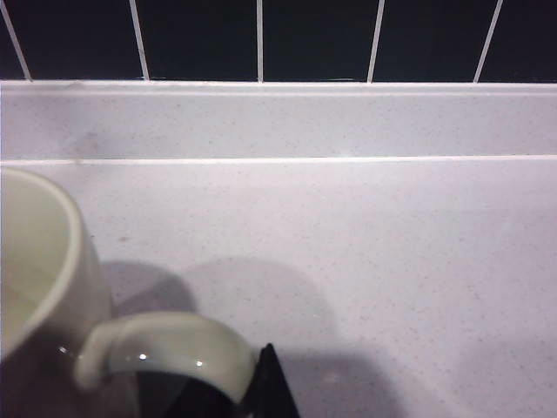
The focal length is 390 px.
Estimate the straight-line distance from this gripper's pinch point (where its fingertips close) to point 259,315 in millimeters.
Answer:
94

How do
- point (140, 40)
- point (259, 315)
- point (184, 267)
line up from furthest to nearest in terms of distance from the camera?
1. point (140, 40)
2. point (184, 267)
3. point (259, 315)

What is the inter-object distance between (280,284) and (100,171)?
0.164 metres

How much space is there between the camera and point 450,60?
28.0 centimetres

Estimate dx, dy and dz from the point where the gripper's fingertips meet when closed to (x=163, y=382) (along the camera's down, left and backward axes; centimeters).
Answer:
(3.0, 3.8, -5.8)

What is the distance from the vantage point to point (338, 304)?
195 millimetres

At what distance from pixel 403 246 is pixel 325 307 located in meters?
0.068

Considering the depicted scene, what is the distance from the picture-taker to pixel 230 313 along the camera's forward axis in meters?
0.188

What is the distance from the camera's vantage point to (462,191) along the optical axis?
10.89 inches

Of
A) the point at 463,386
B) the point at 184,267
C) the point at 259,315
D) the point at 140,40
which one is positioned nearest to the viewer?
the point at 463,386

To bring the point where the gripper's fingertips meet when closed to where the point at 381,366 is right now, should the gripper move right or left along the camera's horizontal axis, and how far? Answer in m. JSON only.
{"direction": "right", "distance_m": 0.051}

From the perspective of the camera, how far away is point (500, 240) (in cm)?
23.7

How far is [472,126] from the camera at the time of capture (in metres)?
0.294

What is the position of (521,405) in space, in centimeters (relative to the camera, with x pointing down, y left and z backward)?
(7.9, -9.5, -15.8)

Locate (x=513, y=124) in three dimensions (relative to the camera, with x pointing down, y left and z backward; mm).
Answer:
(-62, -170, -295)

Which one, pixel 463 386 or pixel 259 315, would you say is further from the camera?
pixel 259 315

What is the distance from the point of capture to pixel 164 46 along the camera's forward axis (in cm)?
26.0

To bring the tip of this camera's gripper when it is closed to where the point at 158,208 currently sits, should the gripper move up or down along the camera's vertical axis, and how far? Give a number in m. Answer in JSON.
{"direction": "up", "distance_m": 0.037}

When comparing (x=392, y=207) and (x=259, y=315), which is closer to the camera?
(x=259, y=315)

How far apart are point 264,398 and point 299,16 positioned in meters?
0.239

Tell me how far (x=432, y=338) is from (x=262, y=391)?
125 mm

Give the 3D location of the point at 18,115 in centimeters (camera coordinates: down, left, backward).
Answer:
(-6.2, 17.7, -26.6)

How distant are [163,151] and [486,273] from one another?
224 mm

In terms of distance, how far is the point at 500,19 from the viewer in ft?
0.874

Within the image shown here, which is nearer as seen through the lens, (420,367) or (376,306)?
(420,367)

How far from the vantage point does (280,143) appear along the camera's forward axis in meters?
0.290

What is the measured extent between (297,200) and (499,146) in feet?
0.551
